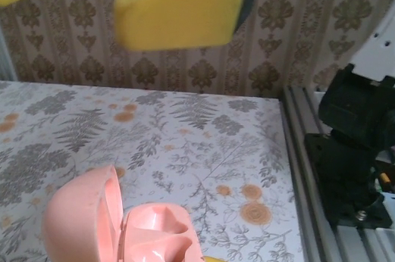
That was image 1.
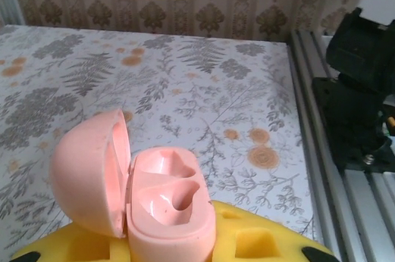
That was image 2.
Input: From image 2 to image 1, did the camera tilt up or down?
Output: up
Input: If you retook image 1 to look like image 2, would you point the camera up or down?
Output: down
